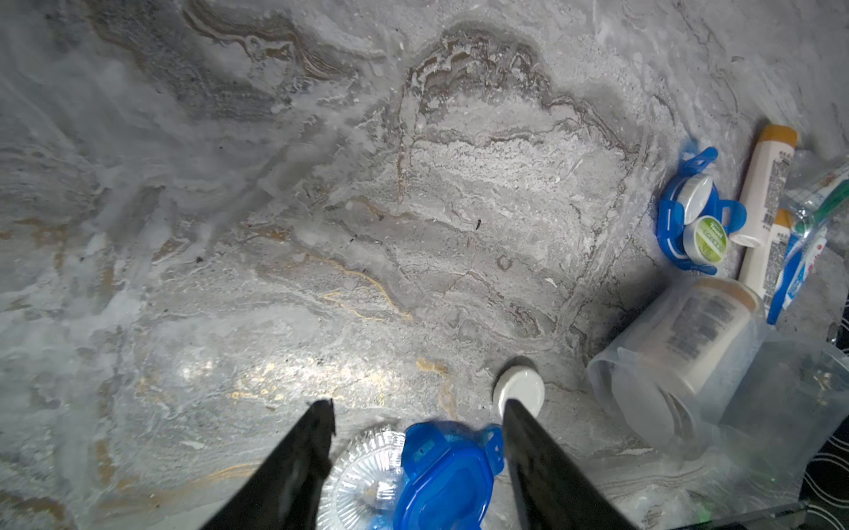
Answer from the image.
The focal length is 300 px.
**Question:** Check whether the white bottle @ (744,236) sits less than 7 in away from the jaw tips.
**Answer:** No.

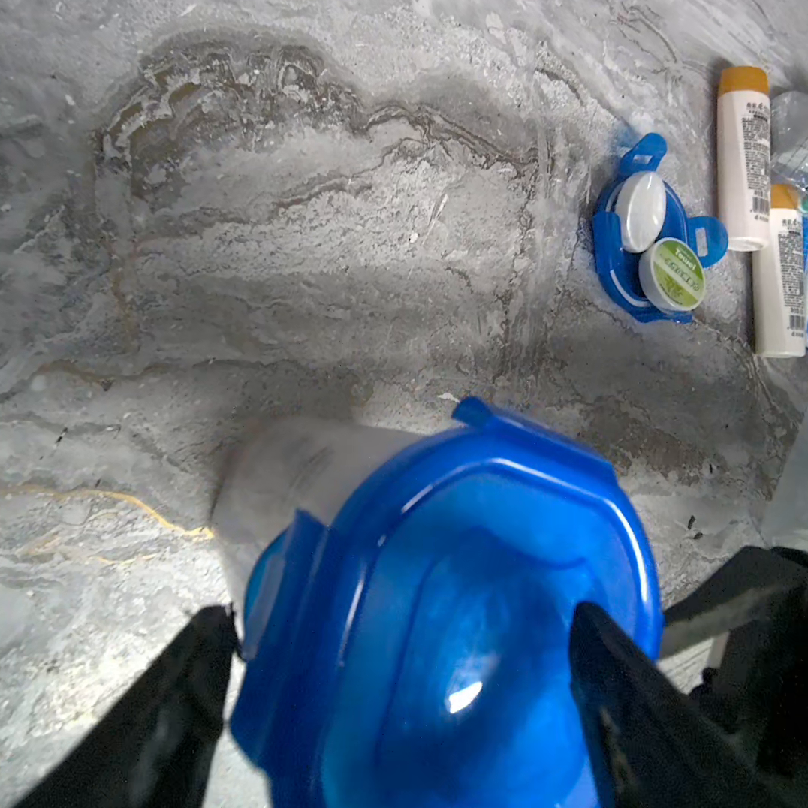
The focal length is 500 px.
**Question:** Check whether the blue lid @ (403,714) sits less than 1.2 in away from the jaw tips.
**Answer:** Yes.

